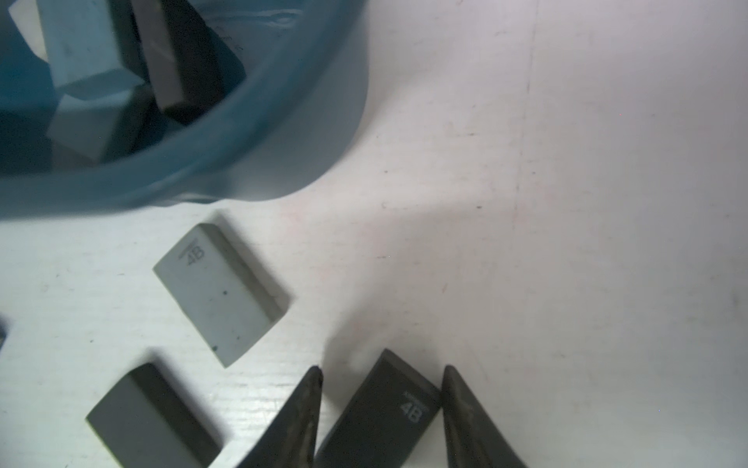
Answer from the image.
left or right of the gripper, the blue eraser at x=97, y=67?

left

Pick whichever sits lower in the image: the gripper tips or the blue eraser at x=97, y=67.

The gripper tips.

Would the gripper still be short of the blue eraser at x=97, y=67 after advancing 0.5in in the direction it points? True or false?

True.

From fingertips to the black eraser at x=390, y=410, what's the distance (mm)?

13

